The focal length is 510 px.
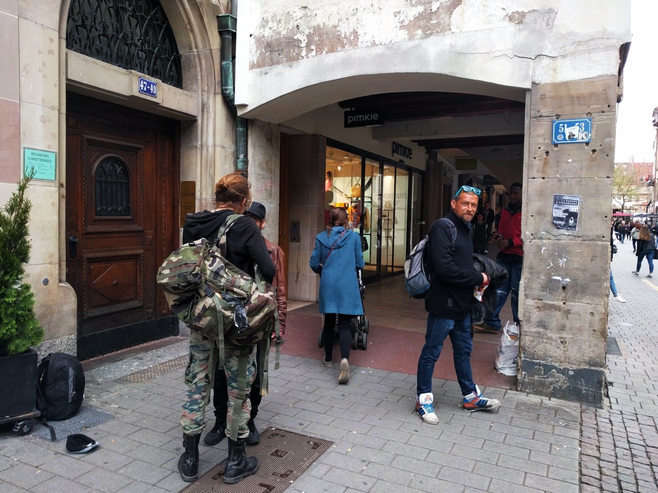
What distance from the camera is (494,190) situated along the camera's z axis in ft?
98.8

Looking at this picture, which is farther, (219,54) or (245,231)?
(219,54)

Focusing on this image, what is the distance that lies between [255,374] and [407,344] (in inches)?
130

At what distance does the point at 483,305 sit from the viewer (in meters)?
4.19

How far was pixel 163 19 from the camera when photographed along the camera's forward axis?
6089 mm

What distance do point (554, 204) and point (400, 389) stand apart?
2221mm

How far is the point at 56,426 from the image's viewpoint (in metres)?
3.79

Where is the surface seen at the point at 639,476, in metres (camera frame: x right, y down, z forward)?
(2.06, 1.53, 3.35)

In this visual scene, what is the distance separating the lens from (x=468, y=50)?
4.85 metres

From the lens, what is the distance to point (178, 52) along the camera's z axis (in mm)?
6270

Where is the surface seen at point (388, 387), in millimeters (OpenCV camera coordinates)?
(573, 1358, 4877)

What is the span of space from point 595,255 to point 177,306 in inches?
139

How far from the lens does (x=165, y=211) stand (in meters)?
6.30

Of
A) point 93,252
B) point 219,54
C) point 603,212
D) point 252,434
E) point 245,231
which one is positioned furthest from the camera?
point 219,54

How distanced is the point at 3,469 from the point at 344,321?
9.87 feet

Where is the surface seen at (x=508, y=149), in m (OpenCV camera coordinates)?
(5.27, -2.87, 14.85)

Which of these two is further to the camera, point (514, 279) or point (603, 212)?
point (514, 279)

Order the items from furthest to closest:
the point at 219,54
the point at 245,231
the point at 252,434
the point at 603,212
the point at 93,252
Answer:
the point at 219,54, the point at 93,252, the point at 603,212, the point at 252,434, the point at 245,231

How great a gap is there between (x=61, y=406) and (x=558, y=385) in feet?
13.7

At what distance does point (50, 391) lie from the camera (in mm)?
3856

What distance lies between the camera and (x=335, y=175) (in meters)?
9.95

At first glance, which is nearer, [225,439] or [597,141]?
[225,439]

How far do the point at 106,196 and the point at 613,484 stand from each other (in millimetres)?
5237
